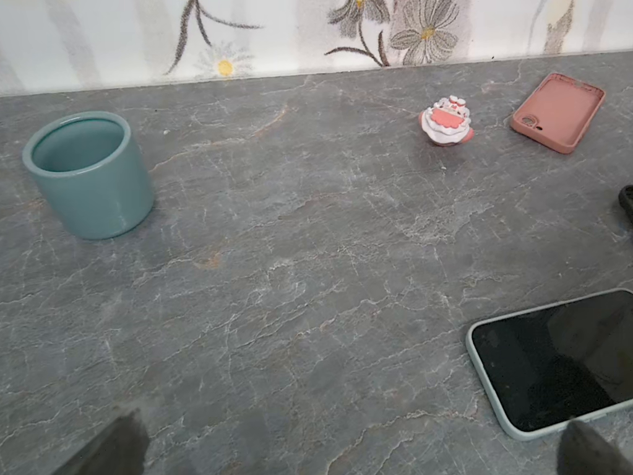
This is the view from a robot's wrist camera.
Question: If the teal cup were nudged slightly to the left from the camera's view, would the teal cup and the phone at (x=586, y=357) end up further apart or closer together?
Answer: further apart

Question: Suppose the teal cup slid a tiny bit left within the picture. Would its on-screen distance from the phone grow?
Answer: yes

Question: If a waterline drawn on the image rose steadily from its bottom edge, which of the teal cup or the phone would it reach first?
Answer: the phone

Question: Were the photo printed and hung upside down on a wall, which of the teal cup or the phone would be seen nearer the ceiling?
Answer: the phone

